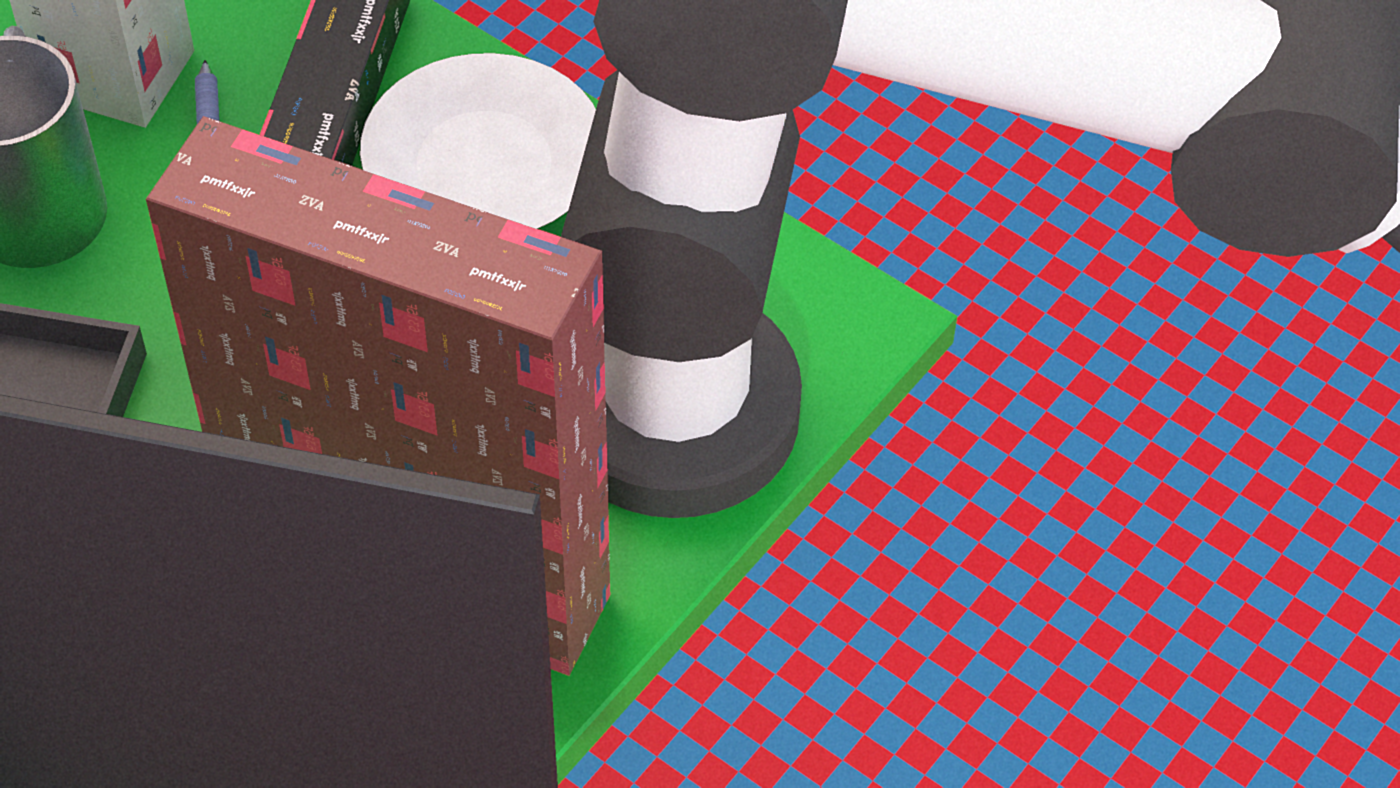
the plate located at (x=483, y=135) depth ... 1.58 m.
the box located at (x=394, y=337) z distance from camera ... 1.19 m.
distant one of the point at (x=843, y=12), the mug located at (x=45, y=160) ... The mug located at (x=45, y=160).
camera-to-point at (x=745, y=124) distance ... 1.22 m.
